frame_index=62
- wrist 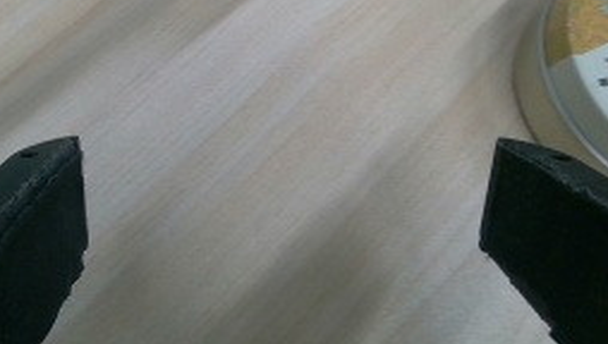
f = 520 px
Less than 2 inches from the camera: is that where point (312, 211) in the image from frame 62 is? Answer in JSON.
{"answer": false}
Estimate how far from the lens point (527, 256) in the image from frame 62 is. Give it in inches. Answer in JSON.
{"answer_in": 3.5}
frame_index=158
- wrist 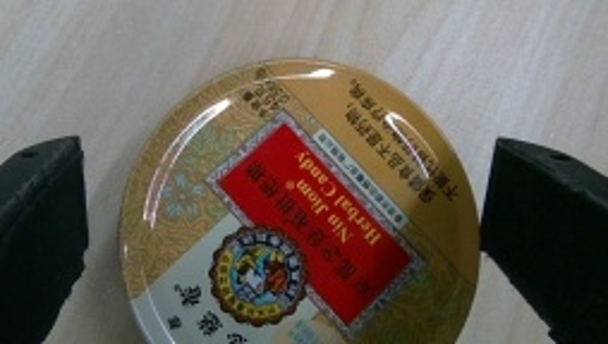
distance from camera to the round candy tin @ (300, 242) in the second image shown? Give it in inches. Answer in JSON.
{"answer_in": 4.0}
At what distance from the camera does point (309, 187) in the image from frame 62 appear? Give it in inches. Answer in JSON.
{"answer_in": 5.2}
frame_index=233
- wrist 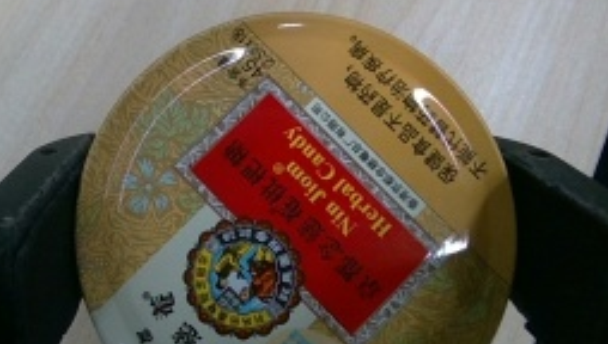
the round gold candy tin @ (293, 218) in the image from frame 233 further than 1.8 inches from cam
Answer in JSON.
{"answer": true}
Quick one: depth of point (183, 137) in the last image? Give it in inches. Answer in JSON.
{"answer_in": 3.0}
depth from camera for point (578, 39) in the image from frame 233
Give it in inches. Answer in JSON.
{"answer_in": 6.1}
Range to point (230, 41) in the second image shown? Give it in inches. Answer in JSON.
{"answer_in": 5.0}
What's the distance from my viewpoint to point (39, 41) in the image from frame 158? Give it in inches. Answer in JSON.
{"answer_in": 4.7}
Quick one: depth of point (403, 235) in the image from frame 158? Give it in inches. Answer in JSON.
{"answer_in": 4.2}
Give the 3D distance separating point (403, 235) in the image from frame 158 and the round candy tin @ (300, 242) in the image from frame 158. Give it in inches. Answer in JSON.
{"answer_in": 0.8}
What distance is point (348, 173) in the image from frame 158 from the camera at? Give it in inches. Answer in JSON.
{"answer_in": 4.2}
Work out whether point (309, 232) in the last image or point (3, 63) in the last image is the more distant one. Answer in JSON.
{"answer": "point (3, 63) in the last image"}
